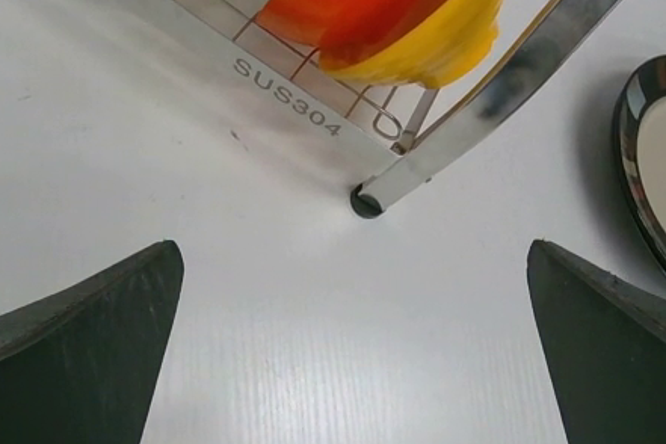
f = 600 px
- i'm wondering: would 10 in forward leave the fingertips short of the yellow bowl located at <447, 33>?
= no
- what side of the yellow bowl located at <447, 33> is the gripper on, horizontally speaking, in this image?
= left
